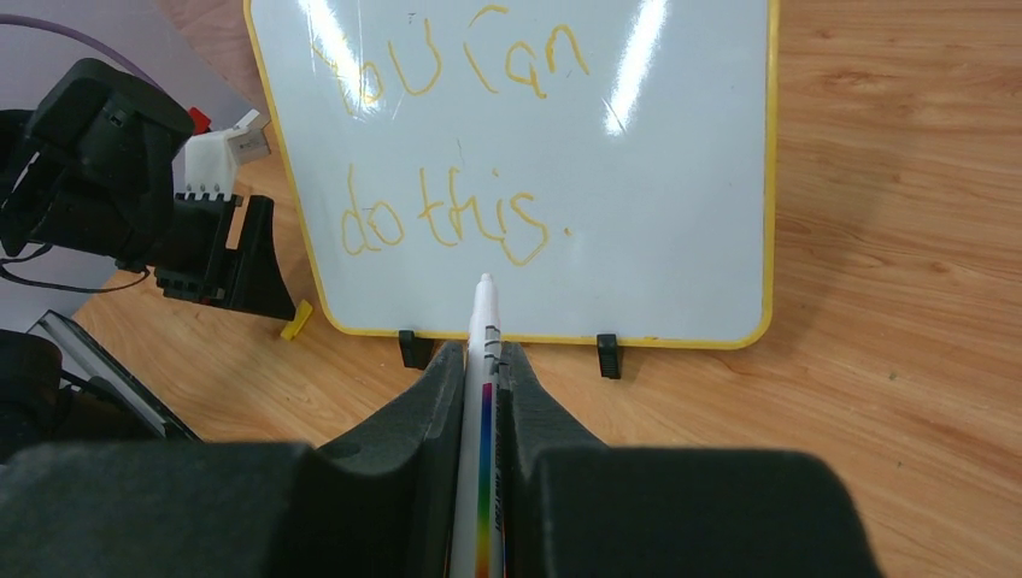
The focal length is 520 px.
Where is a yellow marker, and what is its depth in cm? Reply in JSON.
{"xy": [303, 313], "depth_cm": 51.3}
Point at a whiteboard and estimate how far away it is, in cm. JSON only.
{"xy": [527, 139], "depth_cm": 33.0}
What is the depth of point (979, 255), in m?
0.33
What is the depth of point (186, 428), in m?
0.50
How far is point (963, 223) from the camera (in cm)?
34.9
